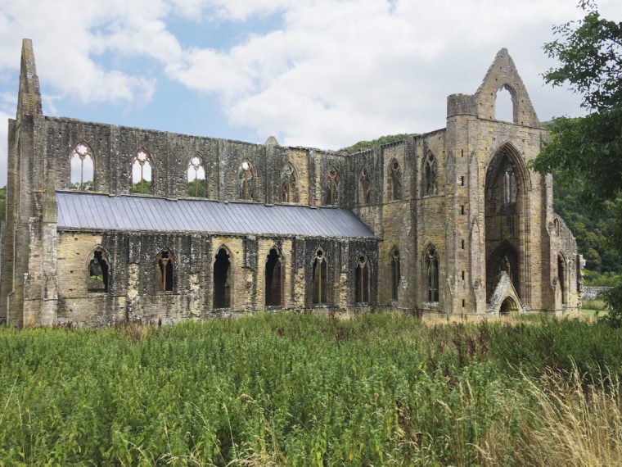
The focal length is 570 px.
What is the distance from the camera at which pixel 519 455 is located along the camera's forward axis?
5.81 m

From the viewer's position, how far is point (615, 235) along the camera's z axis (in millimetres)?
12179

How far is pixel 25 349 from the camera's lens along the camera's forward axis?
1218 centimetres

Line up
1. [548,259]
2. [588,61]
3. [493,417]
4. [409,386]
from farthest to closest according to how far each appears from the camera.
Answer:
1. [548,259]
2. [588,61]
3. [409,386]
4. [493,417]

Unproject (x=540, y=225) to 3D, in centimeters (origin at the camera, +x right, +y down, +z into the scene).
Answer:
(1159, -39, 2869)

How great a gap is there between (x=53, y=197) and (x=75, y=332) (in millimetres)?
9002

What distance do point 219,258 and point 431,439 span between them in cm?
2698

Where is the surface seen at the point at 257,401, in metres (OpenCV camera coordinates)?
(-0.66, 2.06, 6.93)

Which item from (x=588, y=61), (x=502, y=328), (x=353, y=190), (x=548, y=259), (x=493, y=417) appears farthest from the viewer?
(x=353, y=190)

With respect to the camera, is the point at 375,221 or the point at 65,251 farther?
the point at 375,221

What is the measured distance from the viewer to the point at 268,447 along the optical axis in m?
6.42

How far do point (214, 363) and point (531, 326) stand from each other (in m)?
8.44

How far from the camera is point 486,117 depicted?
27.6 meters

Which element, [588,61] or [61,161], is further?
[61,161]

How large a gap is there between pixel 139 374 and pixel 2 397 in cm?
203

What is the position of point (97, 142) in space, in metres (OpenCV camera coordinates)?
(-10.30, -4.37, 27.32)

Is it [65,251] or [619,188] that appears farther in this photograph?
[65,251]

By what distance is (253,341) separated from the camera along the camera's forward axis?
12.2 m

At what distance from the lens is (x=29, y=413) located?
20.8ft

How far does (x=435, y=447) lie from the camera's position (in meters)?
6.20

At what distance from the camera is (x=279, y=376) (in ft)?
28.7

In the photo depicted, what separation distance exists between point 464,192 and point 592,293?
24.1m

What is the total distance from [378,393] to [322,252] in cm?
2254
